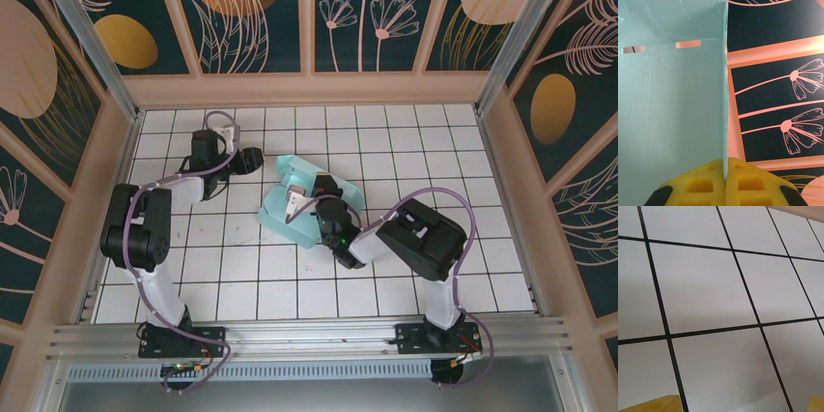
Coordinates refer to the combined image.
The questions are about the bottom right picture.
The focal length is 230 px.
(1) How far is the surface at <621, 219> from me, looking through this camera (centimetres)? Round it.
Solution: 23 cm.
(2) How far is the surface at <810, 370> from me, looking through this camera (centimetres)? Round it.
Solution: 24 cm.
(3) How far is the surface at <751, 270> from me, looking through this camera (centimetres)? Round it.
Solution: 28 cm.
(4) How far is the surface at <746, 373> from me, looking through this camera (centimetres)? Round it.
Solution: 21 cm.
